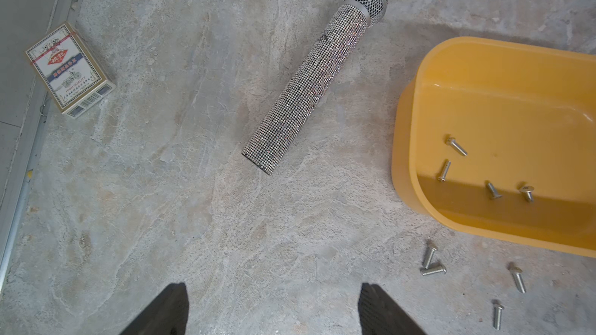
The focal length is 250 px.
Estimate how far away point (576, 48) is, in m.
0.292
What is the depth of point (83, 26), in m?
0.307
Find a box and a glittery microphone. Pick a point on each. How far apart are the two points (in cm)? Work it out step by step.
Box: at (62, 60), depth ≈ 28.1 cm
Glittery microphone: at (361, 11), depth ≈ 26.0 cm
Difference across the image ≈ 32.7 cm
Depth difference = 28.1 − 26.0 = 2.1 cm
Straight-line distance = √(difference across the image² + depth difference²) = √(32.7² + 2.1²) = 32.8 cm
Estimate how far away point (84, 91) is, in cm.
27.5
